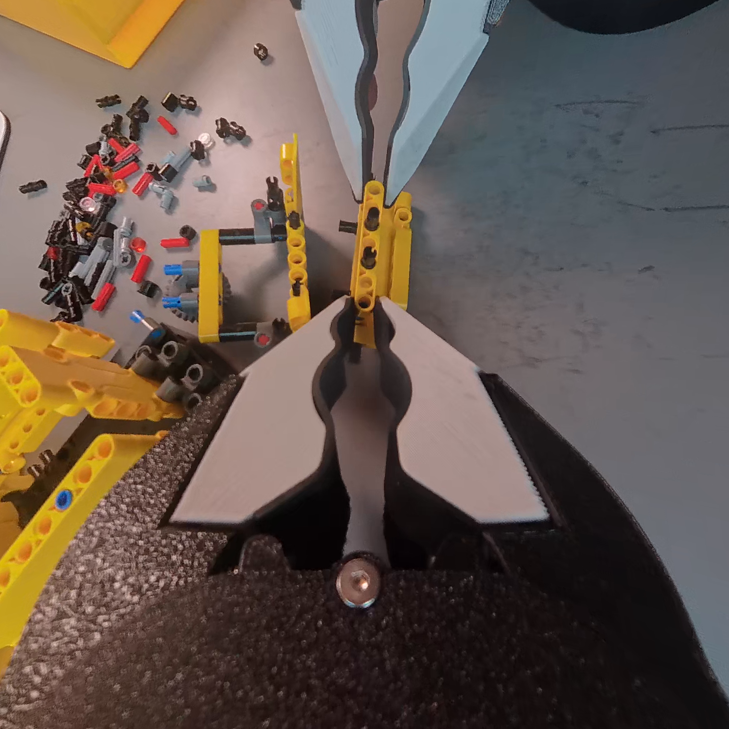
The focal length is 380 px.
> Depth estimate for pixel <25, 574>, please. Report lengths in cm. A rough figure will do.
about 10cm
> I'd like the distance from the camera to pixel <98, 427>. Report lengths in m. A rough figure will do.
about 0.16m
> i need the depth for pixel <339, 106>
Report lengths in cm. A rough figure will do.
about 13cm
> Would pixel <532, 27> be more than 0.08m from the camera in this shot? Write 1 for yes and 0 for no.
1
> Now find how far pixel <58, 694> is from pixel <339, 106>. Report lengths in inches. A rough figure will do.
about 6in
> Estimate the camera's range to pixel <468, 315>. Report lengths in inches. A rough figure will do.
about 6in
